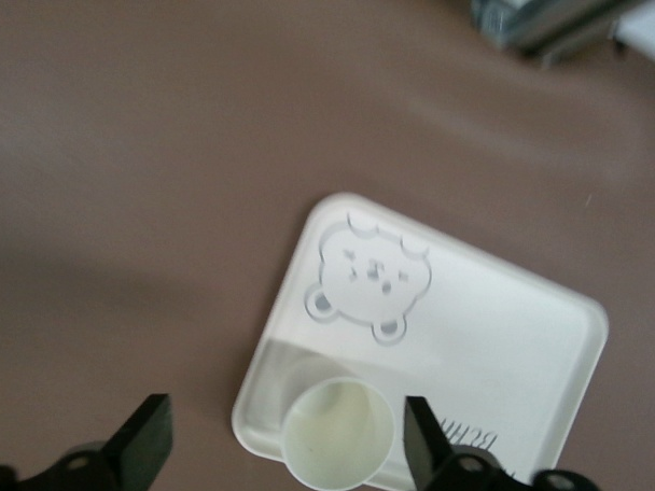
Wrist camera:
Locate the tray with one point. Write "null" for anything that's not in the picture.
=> (x=503, y=344)
